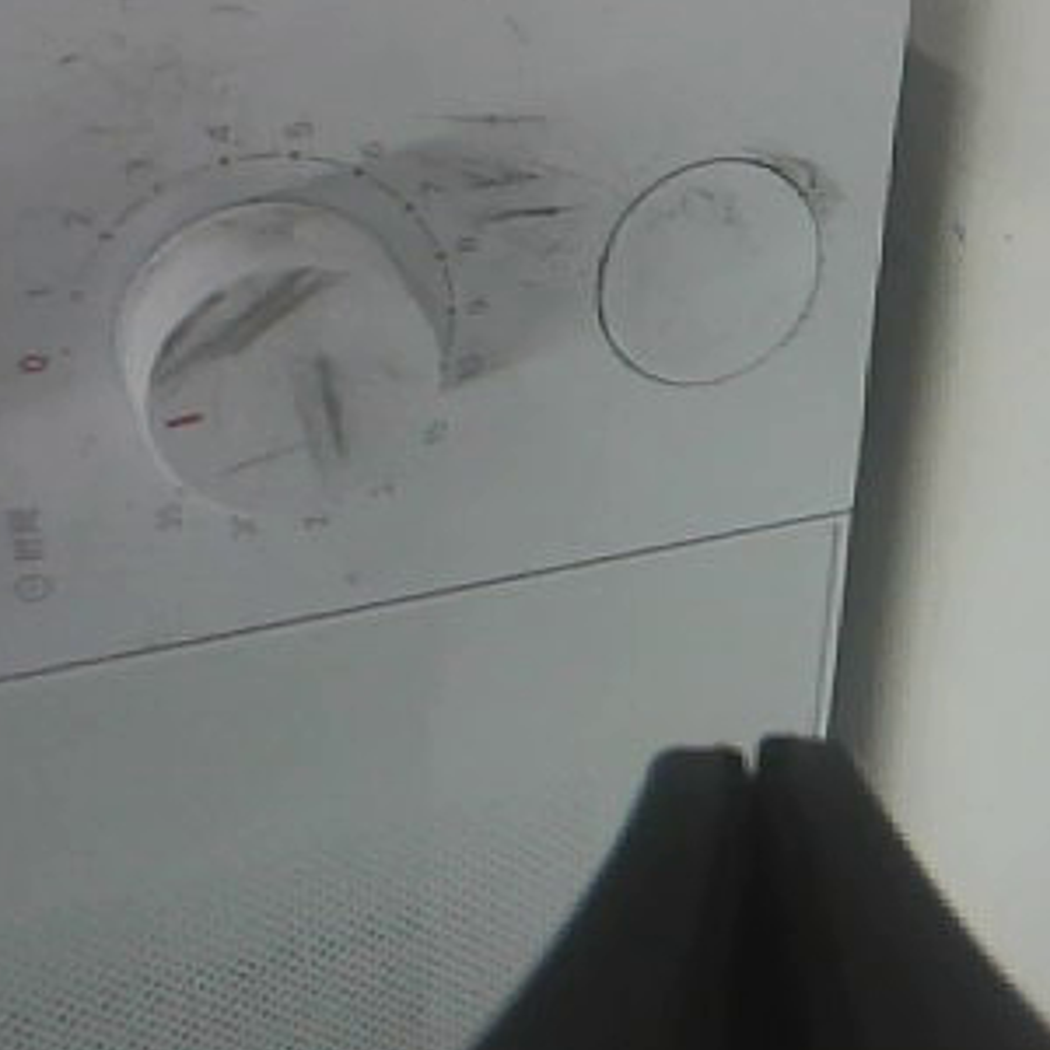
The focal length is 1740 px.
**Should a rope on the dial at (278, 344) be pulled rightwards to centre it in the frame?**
Yes.

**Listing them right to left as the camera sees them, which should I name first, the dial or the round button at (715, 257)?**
The round button.

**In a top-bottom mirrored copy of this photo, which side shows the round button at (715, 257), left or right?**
Right.

